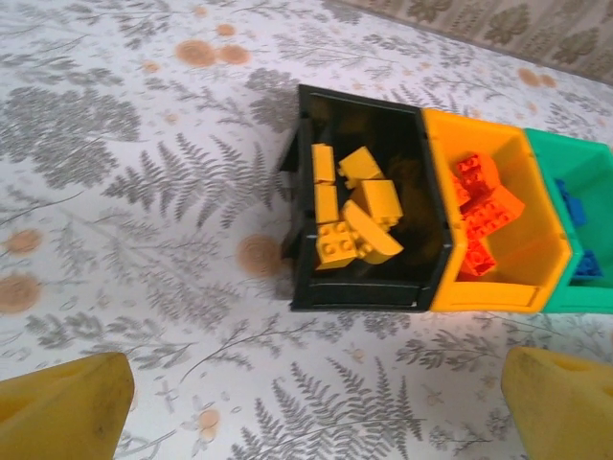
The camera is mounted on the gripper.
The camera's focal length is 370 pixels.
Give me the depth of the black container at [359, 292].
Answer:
28.9 cm
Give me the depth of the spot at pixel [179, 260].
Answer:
30.0 cm
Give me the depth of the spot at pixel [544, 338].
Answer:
37.3 cm
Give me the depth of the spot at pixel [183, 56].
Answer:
39.2 cm
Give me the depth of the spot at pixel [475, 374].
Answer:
33.3 cm
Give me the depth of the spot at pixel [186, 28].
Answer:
41.0 cm
